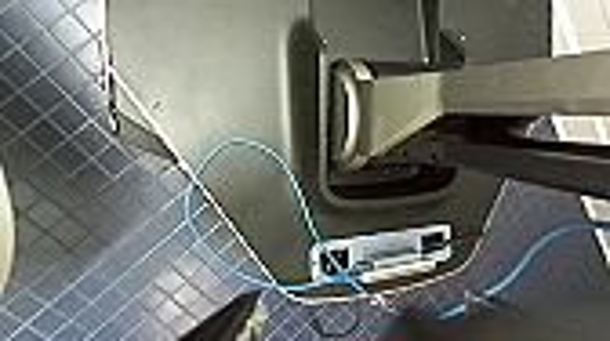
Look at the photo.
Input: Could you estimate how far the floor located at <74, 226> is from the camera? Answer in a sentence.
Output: The floor located at <74, 226> sits about 23.8 inches away.
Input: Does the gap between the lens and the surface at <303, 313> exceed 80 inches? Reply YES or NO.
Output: NO
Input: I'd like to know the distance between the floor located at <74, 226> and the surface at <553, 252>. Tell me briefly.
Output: Close to 44.3 inches.
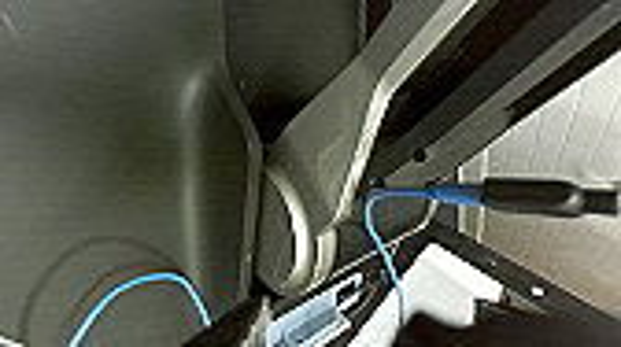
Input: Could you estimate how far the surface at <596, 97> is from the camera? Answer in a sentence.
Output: The surface at <596, 97> sits about 34.2 inches away.
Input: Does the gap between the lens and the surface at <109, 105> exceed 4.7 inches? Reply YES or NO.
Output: YES
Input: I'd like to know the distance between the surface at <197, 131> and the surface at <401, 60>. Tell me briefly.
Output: Close to 5.8 inches.
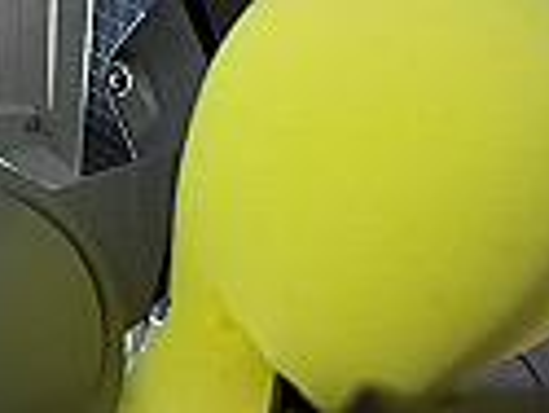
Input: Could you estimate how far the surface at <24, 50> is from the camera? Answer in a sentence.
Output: The surface at <24, 50> sits about 35.5 inches away.
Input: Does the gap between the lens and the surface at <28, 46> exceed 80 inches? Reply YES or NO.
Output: NO
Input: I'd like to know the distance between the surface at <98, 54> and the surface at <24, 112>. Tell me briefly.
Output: Close to 10.0 inches.
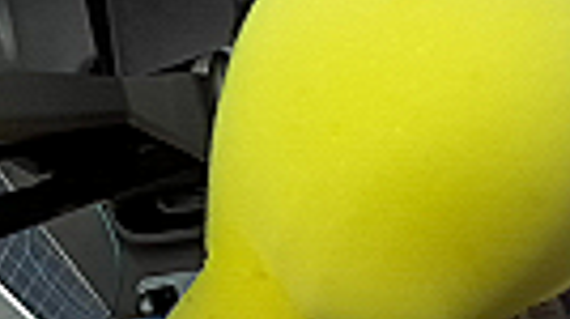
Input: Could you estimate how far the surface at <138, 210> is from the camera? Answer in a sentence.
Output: The surface at <138, 210> sits about 17.7 inches away.
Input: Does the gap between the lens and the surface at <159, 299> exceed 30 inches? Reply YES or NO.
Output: NO
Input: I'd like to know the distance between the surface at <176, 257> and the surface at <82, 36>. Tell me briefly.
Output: Close to 11.7 inches.
